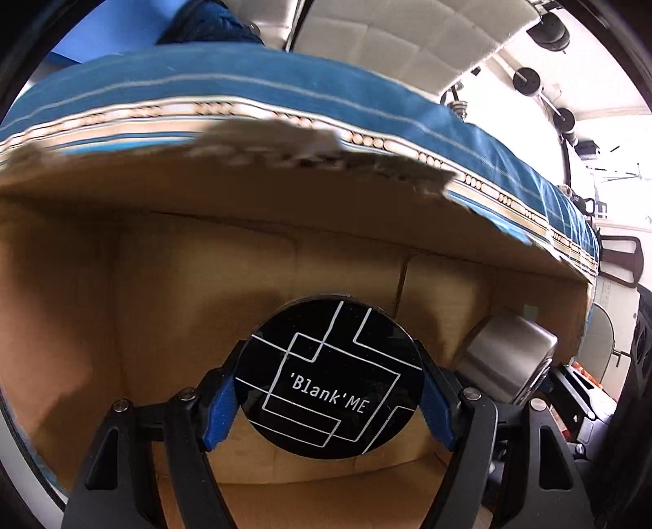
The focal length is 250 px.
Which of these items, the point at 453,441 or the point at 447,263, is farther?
the point at 447,263

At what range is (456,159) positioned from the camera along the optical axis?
176 mm

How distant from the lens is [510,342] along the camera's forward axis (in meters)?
0.119

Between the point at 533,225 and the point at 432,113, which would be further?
the point at 533,225

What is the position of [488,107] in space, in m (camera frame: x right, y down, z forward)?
(1.019, -1.072, 1.057)

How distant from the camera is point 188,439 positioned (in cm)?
5.2

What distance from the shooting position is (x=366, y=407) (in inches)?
3.61

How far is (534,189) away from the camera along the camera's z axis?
210 millimetres

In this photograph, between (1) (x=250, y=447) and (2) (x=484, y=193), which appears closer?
(1) (x=250, y=447)

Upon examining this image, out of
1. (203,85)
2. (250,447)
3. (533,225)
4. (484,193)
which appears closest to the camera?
(203,85)

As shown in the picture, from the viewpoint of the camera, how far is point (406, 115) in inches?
6.26

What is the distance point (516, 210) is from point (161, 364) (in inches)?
14.06

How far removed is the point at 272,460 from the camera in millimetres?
180

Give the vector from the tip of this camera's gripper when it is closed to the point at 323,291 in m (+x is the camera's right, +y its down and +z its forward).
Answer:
(-0.002, -0.025, 0.037)

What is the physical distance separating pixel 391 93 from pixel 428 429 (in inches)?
13.27

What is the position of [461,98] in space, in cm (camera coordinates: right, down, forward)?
(70.3, -93.9, 92.0)

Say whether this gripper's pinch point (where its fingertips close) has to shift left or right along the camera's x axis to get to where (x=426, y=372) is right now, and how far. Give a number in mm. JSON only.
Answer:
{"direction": "right", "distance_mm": 42}

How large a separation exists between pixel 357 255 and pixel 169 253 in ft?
0.407

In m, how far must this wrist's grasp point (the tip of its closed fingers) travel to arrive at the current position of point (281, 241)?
0.067

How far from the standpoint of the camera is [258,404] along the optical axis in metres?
0.090

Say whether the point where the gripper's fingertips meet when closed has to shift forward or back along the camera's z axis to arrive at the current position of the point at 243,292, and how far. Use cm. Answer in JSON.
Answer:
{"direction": "forward", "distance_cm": 2.1}

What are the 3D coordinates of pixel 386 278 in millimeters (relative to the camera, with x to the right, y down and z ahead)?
(44, 1, 180)

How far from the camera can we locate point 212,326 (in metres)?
0.149

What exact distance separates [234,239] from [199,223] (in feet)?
0.081

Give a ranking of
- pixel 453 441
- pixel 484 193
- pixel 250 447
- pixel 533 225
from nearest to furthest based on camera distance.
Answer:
pixel 453 441 < pixel 250 447 < pixel 484 193 < pixel 533 225

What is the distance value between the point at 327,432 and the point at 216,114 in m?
0.183

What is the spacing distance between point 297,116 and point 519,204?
0.244 m
